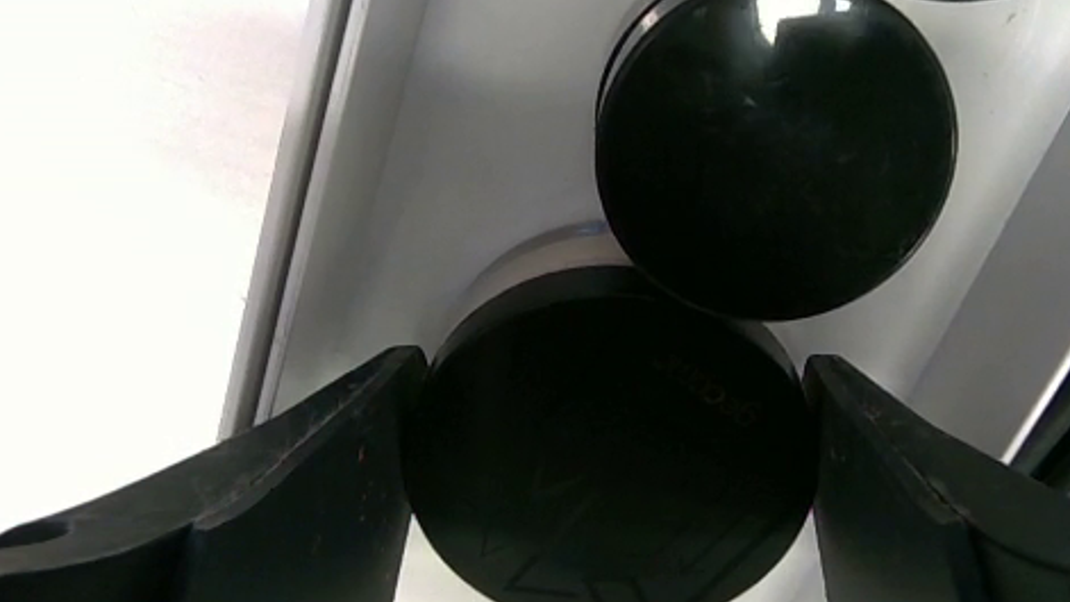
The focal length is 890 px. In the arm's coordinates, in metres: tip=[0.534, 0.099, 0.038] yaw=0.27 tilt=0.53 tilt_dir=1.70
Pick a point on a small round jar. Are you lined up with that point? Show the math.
Small round jar: pixel (778, 151)
Spot straight below the gripper: (617, 370)
Gap right in the image ≈ 0.018 m
Gap up in the image ≈ 0.044 m
Image right, in the arm's axes = (cos(yaw), sin(yaw)) = (cos(0.27), sin(0.27)) = (0.964, 0.267)
Image up, in the arm's axes = (-sin(yaw), cos(yaw)) = (-0.267, 0.964)
Move = gap right · image right + gap up · image up = 0.018 · (0.964, 0.267) + 0.044 · (-0.267, 0.964) = (0.006, 0.047) m
Target = tip + move = (0.534, 0.099) + (0.006, 0.047) = (0.540, 0.146) m
Distance to move = √(0.006² + 0.047²) = 0.047 m
Lined up (within 0.02 m)? 0.047 ≥ 0.02, so no
